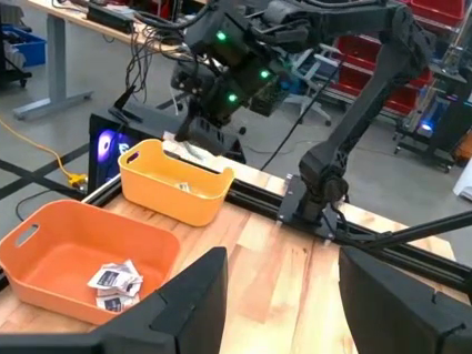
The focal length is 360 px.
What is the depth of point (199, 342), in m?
0.07
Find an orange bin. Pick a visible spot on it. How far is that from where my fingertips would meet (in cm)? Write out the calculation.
Where the fingertips would meet: pixel (286, 265), depth ≈ 11.0 cm
Orange bin: pixel (73, 238), depth ≈ 54.2 cm
Ahead = object depth − fingertip depth = 54.2 − 11.0 = 43.2 cm
Right of the fingertips ≈ -28.1 cm
Down from the fingertips ≈ 3.4 cm
Straight-line distance = √(ahead² + right² + down²) = √(43.2² + (-28.1)² + 3.4²) = 51.6 cm
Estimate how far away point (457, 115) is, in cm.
355.4
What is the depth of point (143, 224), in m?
0.53
